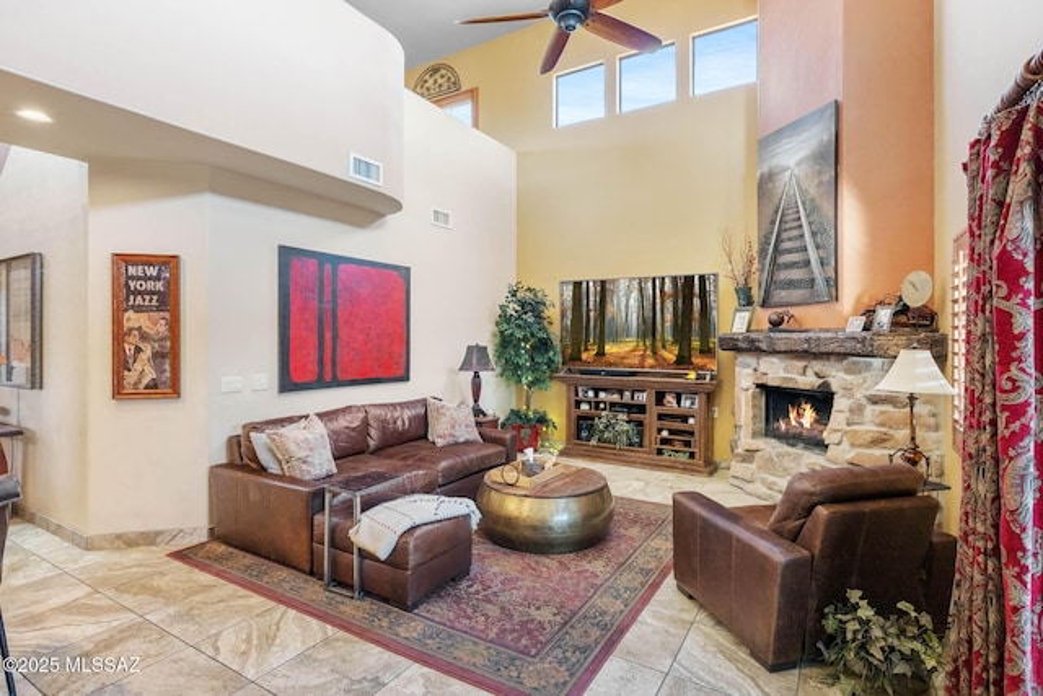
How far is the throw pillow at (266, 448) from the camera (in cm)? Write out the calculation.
Edge pixels: (264, 428), (274, 474)
Physical size ≈ 34.0 cm
Size in pixels = sqrt((274 - 264)^2 + (474 - 428)^2) = 47 px
Focal length ≈ 510 px
Distance from the camera = focal length * physical size / size in pixels = 510 * 34.0 / 47 = 368.9 cm
